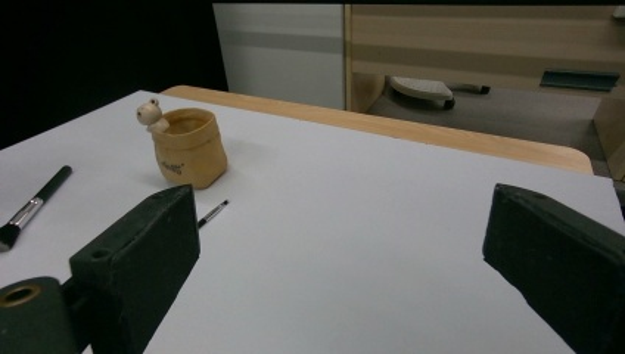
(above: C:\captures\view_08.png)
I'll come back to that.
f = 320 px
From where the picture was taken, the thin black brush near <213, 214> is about 0.350 m away.
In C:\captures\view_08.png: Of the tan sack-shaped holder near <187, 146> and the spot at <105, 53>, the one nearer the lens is the tan sack-shaped holder near <187, 146>.
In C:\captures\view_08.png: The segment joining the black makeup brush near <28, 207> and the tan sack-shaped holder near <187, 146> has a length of 0.203 m.
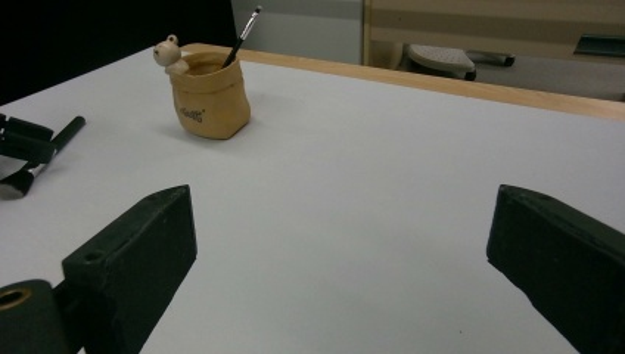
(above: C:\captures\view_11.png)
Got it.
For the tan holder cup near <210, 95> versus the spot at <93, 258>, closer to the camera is the spot at <93, 258>.
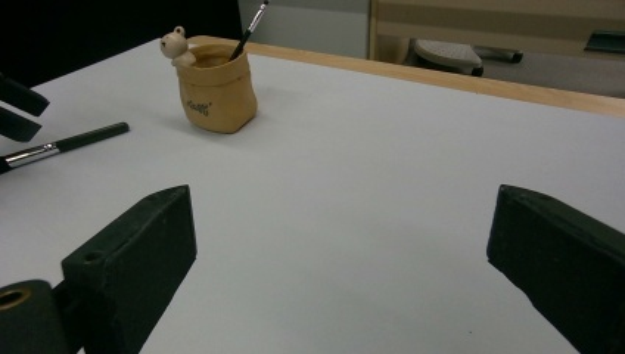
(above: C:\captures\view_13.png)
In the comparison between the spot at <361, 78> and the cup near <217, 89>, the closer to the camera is the cup near <217, 89>.
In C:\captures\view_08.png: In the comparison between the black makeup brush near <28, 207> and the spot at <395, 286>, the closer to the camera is the spot at <395, 286>.
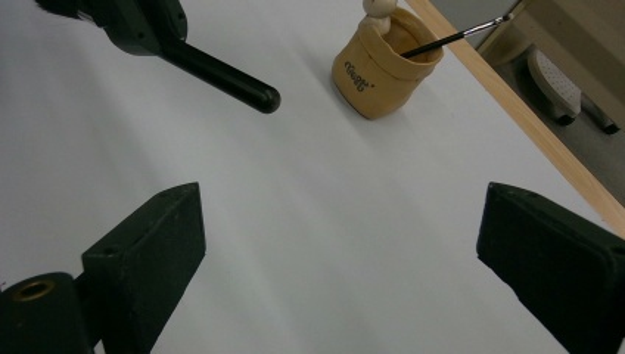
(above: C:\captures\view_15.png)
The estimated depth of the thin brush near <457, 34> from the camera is 0.276 m.
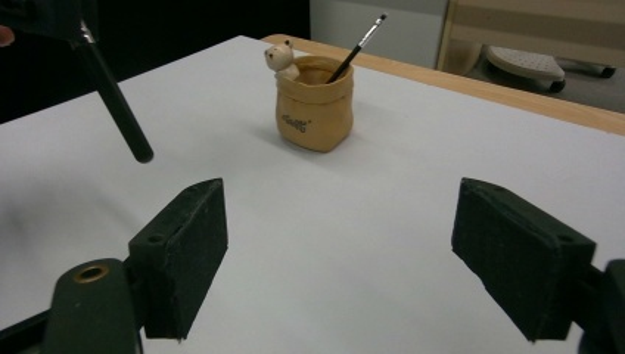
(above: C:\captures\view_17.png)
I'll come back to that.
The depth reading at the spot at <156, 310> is 0.066 m.
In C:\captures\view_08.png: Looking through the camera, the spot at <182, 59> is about 1.415 m away.
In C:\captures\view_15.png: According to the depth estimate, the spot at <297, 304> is 0.216 m from the camera.
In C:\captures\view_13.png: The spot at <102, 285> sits 0.054 m from the camera.
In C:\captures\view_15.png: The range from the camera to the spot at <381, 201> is 0.280 m.
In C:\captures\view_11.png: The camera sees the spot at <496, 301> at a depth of 0.197 m.
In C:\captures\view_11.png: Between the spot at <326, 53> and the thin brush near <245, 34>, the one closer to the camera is the thin brush near <245, 34>.
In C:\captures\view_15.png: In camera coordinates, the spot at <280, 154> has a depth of 0.271 m.
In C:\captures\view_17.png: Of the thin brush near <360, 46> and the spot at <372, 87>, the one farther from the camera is the spot at <372, 87>.
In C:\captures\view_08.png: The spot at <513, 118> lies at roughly 1.737 m from the camera.
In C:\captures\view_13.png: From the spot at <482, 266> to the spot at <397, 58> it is 1.846 m.
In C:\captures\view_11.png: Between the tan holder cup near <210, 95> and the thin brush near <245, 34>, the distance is 0.077 m.
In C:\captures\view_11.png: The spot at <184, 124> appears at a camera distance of 0.364 m.
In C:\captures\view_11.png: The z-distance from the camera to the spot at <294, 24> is 1.542 m.
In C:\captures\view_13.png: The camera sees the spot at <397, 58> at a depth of 1.858 m.
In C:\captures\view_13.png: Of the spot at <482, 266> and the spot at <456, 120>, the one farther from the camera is the spot at <456, 120>.
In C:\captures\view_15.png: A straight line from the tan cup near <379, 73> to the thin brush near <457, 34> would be 0.075 m long.
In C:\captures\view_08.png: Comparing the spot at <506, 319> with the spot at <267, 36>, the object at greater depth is the spot at <267, 36>.
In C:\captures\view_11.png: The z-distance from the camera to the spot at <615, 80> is 1.677 m.
